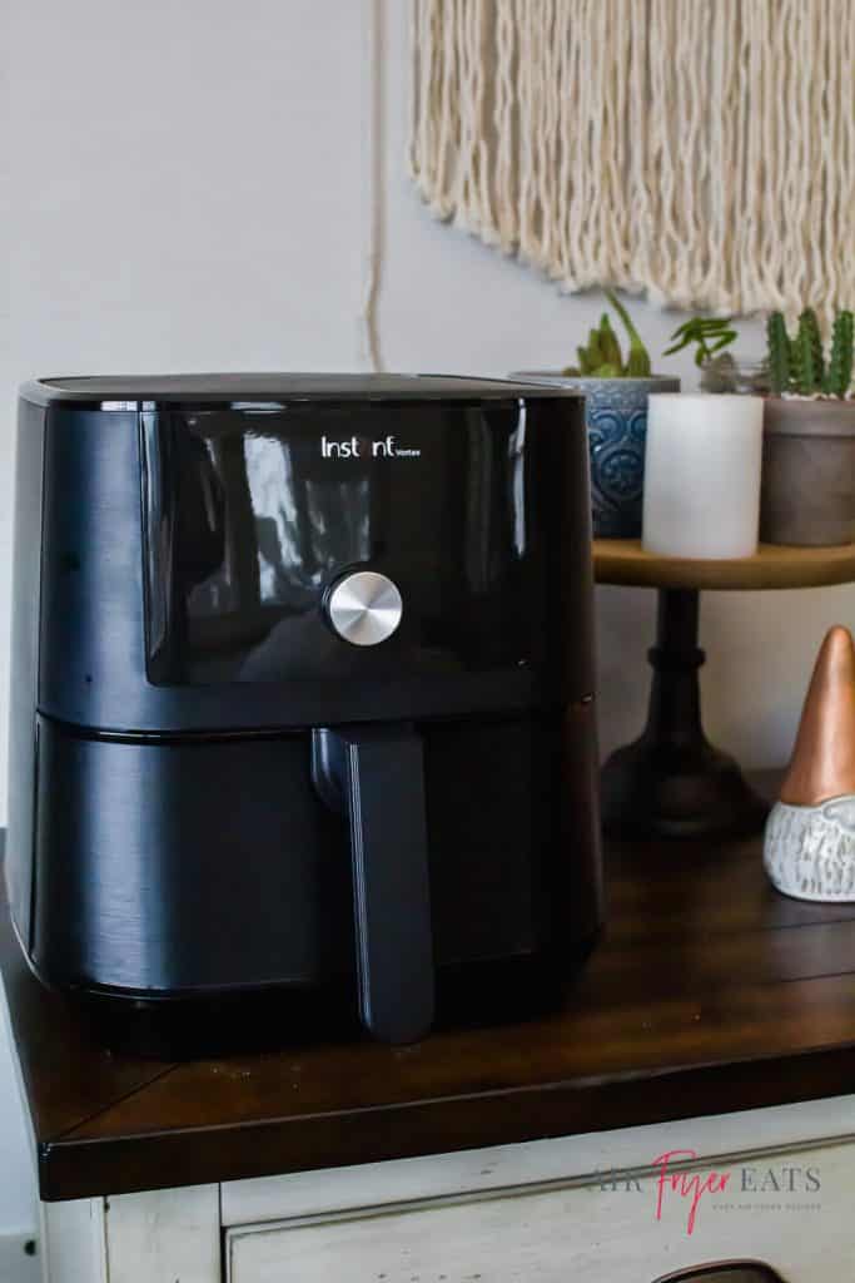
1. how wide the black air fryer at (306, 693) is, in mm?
294 mm
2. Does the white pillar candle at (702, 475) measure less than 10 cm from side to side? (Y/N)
Y
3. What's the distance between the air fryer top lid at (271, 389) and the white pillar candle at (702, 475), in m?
0.365 m
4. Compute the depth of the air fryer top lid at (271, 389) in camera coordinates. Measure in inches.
46.6 in
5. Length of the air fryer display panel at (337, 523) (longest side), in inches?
8.1 in
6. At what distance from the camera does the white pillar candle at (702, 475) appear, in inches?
57.0 in
